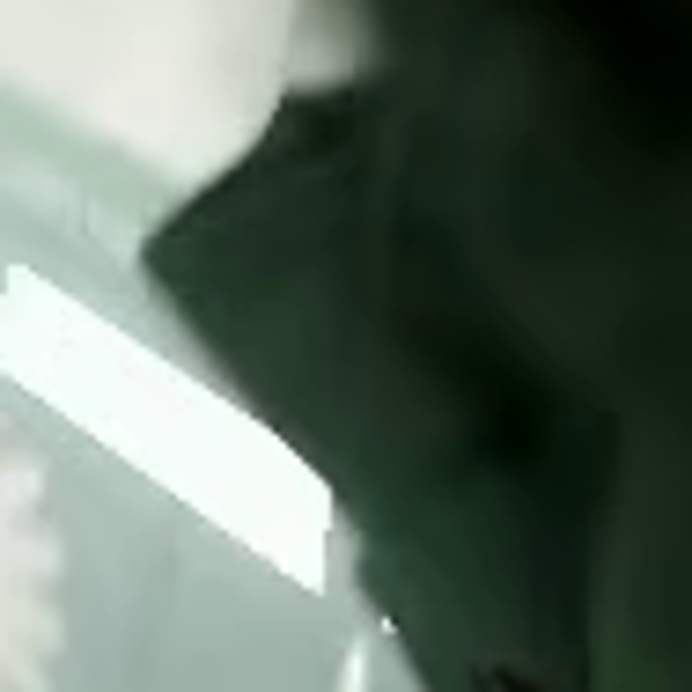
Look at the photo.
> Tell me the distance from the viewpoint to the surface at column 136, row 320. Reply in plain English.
I'd say 35.0 centimetres.
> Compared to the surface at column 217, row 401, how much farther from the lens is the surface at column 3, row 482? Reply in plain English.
Roughly 5.6 centimetres.
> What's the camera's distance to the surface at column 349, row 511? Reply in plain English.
It's roughly 32.1 centimetres from the lens.
